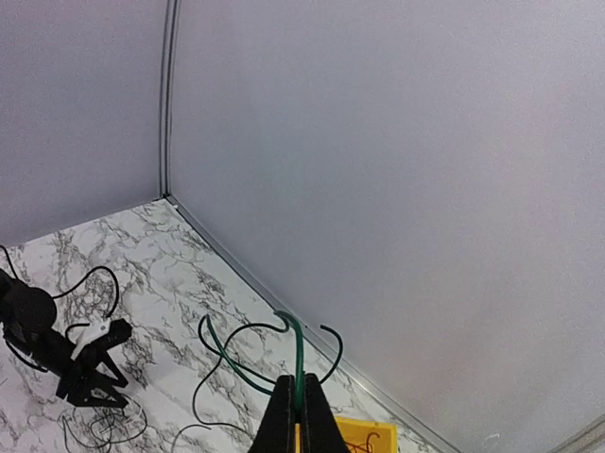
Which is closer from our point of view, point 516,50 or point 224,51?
point 516,50

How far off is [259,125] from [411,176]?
324 millimetres

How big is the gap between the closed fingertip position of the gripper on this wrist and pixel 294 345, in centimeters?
56.1

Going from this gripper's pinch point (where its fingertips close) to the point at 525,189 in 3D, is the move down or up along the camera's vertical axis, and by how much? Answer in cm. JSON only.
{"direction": "up", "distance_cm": 9.2}

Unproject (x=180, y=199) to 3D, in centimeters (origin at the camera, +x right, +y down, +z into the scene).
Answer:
(-35.6, -7.6, 97.1)

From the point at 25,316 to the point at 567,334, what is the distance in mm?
665

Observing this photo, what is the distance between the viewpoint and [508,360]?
37.0 cm

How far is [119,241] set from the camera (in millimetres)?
772

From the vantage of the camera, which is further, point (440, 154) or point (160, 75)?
point (160, 75)

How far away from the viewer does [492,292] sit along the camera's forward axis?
373 mm

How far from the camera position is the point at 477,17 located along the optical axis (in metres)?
0.29

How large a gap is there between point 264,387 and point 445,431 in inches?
13.86

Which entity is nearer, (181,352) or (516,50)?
(516,50)

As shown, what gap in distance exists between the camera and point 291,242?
2.098 feet

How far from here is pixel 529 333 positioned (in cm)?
34.1

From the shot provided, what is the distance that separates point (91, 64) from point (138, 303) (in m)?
0.61

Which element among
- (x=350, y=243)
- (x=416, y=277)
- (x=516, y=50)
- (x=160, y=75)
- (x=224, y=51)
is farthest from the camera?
(x=160, y=75)

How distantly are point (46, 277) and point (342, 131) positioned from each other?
0.72 meters

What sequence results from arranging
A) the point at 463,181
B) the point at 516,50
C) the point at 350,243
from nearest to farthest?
the point at 516,50
the point at 463,181
the point at 350,243

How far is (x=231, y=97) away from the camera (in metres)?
0.65

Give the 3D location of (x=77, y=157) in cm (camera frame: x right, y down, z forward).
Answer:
(-60.5, -18.6, 75.6)

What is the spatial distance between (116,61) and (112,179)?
1.156ft

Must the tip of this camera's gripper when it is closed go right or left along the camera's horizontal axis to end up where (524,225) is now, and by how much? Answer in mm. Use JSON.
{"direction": "right", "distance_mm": 273}

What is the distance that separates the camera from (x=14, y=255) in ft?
2.06

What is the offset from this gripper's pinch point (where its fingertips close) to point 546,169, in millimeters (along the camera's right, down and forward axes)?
(282, -113, 194)

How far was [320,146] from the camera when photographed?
51.9 centimetres

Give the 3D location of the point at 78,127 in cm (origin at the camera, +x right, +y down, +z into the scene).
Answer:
(-58.1, -25.9, 72.1)
